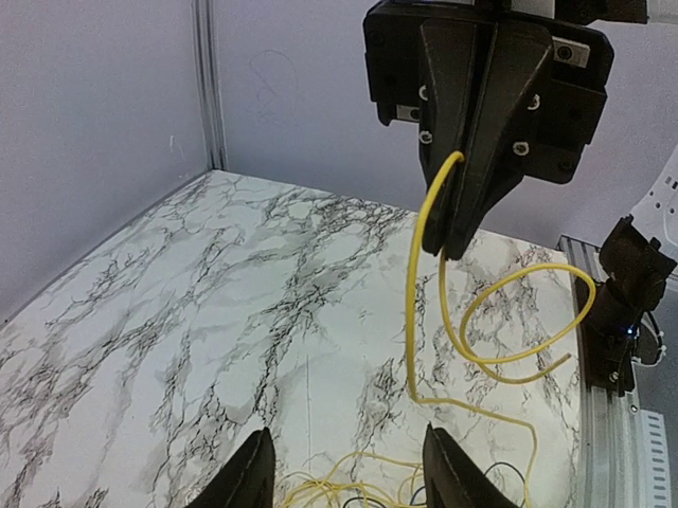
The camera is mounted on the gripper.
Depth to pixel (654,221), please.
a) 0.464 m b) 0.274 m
b
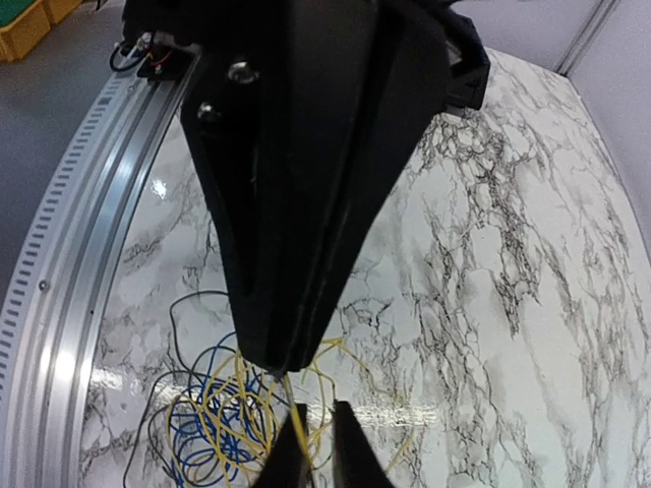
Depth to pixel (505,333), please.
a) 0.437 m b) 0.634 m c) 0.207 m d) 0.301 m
d
